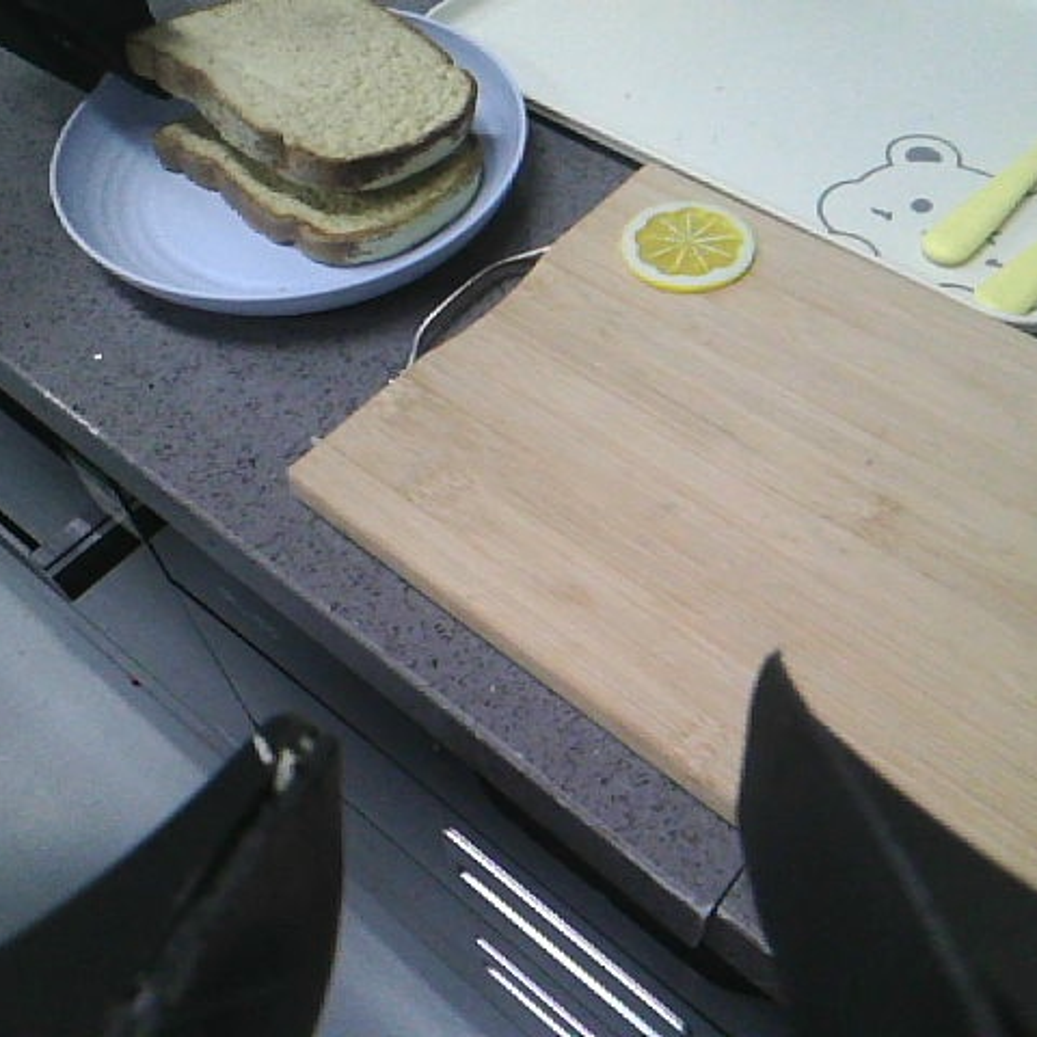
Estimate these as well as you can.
The lemon — how wide is it in reality?
[1] 10.3 cm
[2] 5.7 cm
[2] 5.7 cm
Estimate the distance from the camera to the bread at pixel [329, 91].
[1] 12.2 cm
[2] 47.7 cm
[3] 24.1 cm
[2] 47.7 cm
